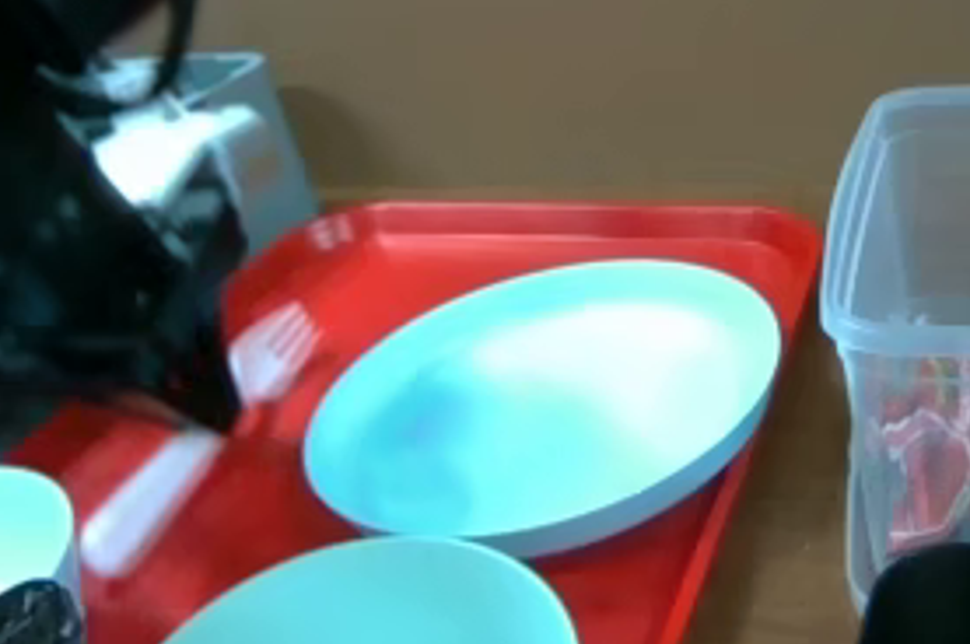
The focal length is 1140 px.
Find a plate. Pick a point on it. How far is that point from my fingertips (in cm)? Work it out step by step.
Where the fingertips would meet: at (627, 641), depth: about 9.5 cm
Plate: at (551, 407), depth: about 45.8 cm
Forward = object depth - fingertip depth = 45.8 - 9.5 = 36.3 cm
Right of the fingertips: about -3.1 cm
Down from the fingertips: about 3.9 cm
Straight-line distance = sqrt(forward^2 + right^2 + down^2) = sqrt(36.3^2 + (-3.1)^2 + 3.9^2) = 36.6 cm
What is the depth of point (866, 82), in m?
0.58
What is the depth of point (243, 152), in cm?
44.7
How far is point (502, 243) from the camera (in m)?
0.61
